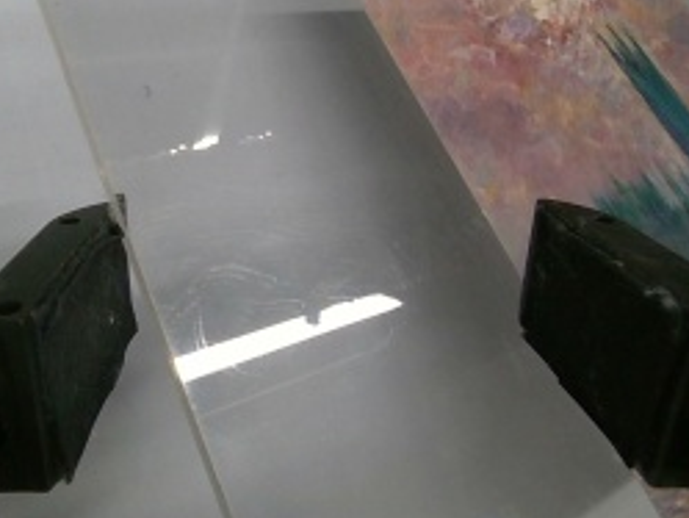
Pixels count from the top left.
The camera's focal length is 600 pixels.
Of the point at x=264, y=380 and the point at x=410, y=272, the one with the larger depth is the point at x=410, y=272.
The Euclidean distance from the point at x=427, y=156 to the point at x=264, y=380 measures 8.2 cm.
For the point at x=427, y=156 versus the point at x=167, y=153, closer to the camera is the point at x=167, y=153.
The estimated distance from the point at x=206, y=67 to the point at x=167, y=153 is 2.7 cm.
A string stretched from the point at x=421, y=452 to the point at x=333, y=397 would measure 2.6 cm.
